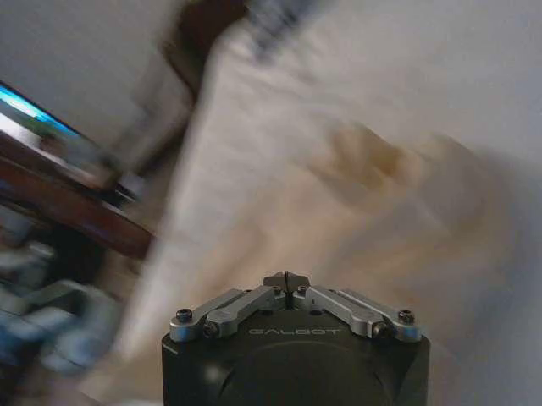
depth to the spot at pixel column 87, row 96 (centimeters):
371.2
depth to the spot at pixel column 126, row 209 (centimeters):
354.5
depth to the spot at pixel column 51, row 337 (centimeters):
214.6
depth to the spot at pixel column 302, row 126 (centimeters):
61.3
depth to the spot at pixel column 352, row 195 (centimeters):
30.5
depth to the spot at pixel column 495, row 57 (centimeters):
37.9
